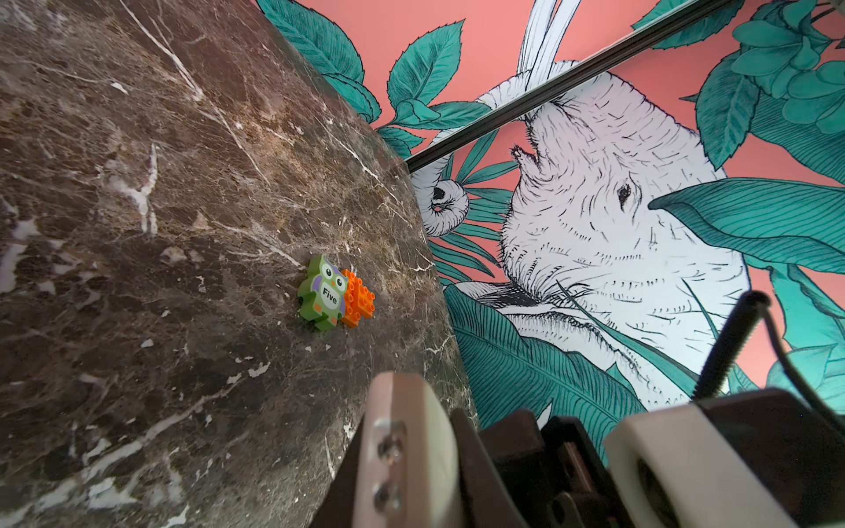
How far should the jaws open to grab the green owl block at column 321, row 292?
approx. 2.1 inches
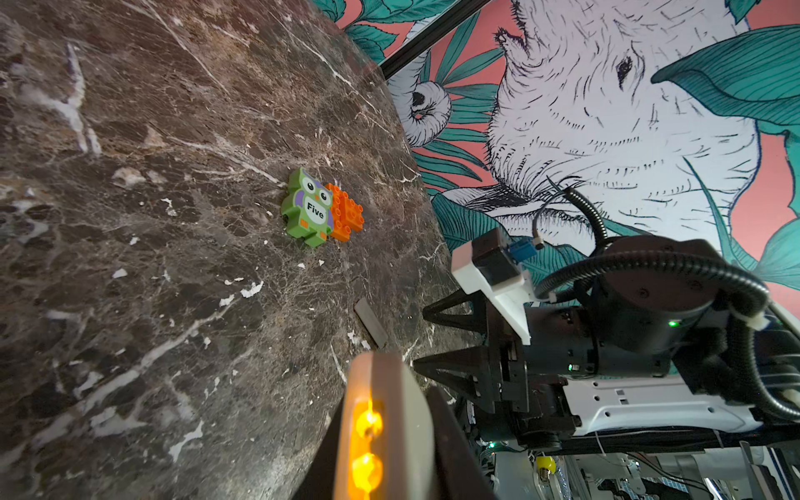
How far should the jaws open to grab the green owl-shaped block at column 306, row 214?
approx. 2.1 inches
